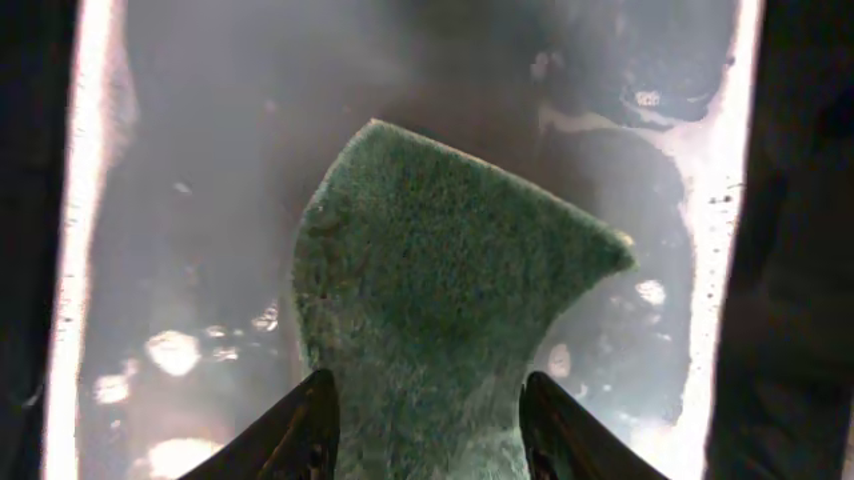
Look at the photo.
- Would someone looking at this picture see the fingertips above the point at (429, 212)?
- No.
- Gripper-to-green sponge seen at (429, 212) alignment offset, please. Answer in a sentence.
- To line the gripper up with the green sponge seen at (429, 212), it should move 0.000 m to the right and 0.031 m up.
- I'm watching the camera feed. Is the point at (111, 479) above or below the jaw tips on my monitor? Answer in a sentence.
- In the shot, the point at (111, 479) is below the jaw tips.
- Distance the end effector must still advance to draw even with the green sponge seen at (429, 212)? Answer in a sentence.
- The along-axis distance from the fingertips to the green sponge seen at (429, 212) works out to 0.030 m.
